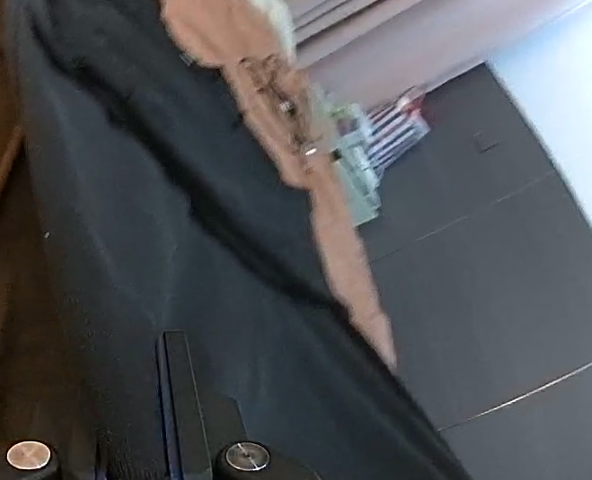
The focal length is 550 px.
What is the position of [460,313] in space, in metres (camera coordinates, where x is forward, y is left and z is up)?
(1.821, -0.569, -0.248)

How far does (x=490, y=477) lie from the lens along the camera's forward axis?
1.533 meters

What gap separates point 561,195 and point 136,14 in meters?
1.743

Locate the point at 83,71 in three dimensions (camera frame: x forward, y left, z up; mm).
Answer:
(374, 153, 126)

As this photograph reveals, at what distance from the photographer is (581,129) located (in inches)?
74.80

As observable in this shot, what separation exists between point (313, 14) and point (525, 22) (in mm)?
944

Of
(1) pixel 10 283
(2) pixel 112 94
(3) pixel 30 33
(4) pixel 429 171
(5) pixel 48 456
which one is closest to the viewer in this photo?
(5) pixel 48 456

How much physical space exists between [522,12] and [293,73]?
130.3cm

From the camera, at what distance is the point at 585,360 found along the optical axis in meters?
1.564

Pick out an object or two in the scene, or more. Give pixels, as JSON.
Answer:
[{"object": "black garment", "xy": [164, 210]}]

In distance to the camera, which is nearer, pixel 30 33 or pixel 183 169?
pixel 30 33

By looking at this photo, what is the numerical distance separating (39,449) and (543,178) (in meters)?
2.069

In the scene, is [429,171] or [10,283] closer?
[10,283]

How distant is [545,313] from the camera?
169.2 cm

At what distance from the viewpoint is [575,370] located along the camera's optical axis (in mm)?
1568

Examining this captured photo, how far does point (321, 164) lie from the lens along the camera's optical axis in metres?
1.180

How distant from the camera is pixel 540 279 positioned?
1.745 m

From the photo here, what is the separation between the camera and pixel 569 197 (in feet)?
5.958
